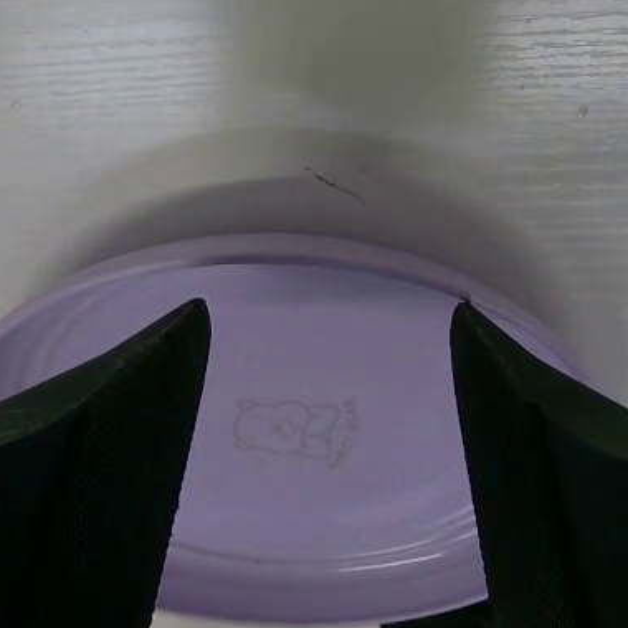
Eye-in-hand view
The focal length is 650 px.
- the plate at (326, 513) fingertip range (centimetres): 14.1
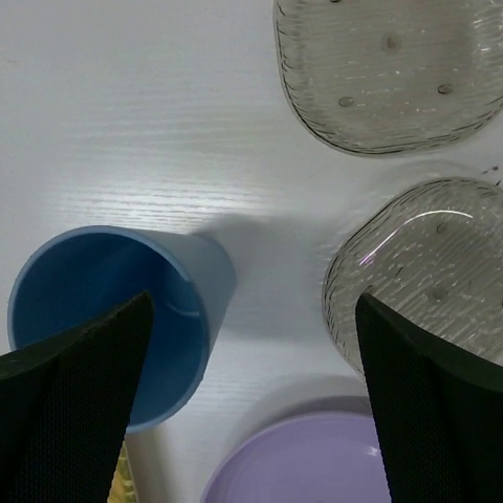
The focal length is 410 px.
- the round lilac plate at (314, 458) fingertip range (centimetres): 19.3
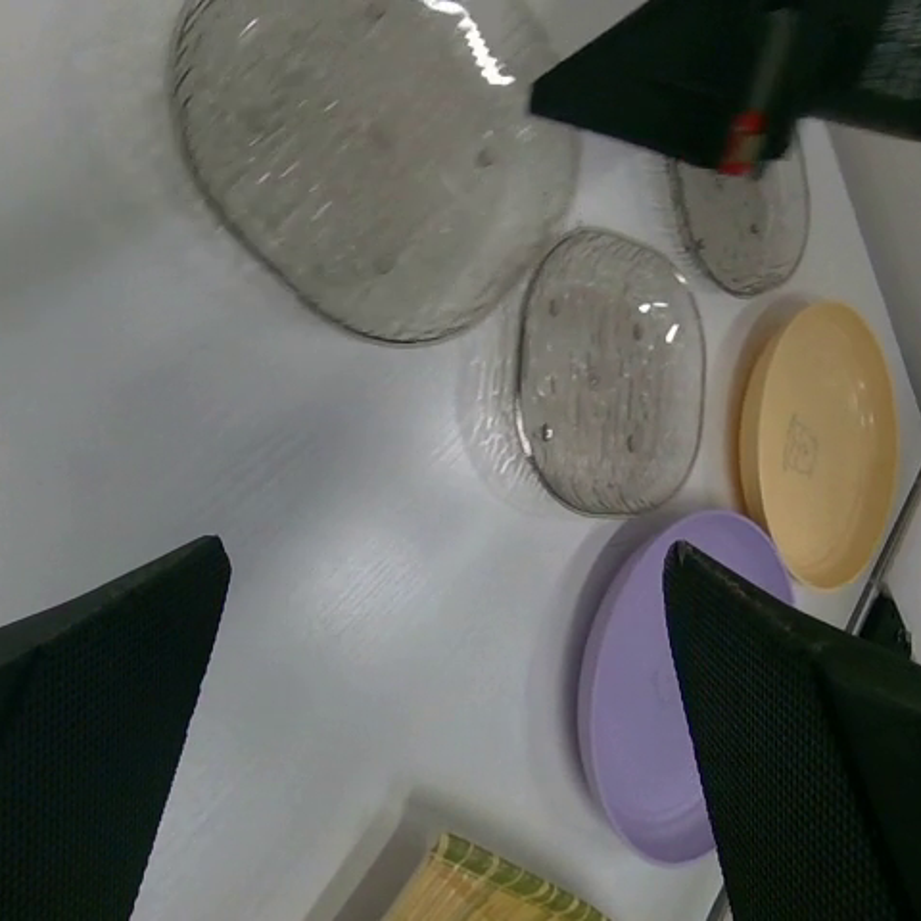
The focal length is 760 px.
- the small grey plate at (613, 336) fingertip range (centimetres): 28.3
